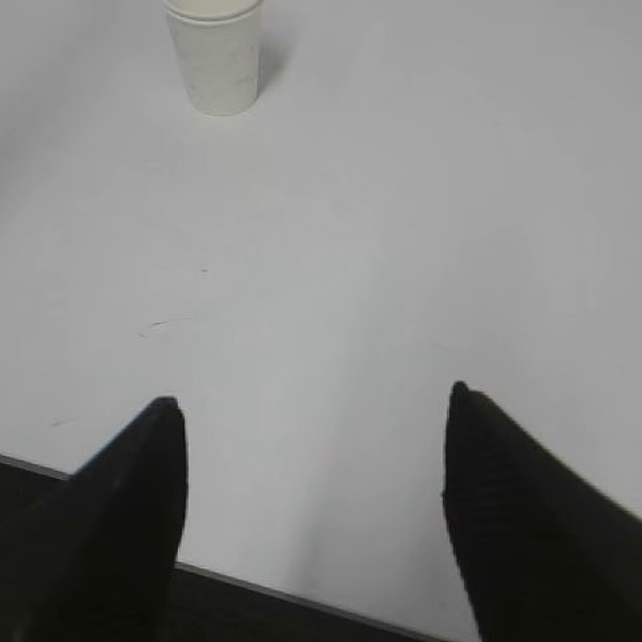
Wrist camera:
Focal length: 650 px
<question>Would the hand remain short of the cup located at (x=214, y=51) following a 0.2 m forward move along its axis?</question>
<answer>yes</answer>
